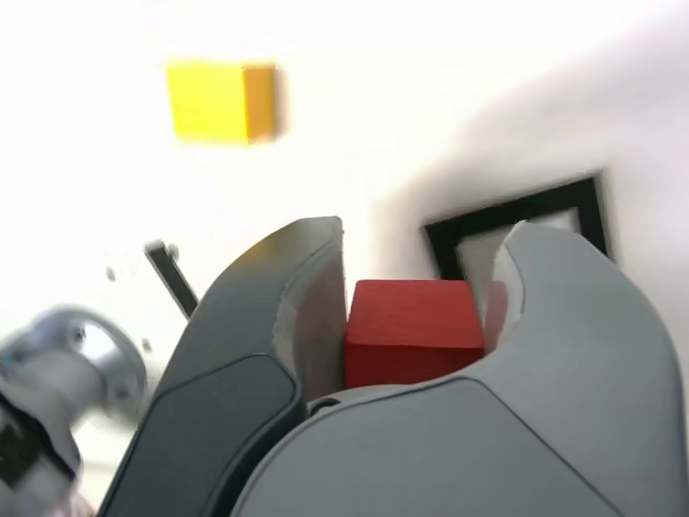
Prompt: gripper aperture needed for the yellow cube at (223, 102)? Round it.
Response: I'd put it at 4 cm.

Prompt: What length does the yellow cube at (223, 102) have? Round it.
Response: Roughly 5 cm at its longest.

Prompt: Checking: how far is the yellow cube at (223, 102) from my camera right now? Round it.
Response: Roughly 20 cm.

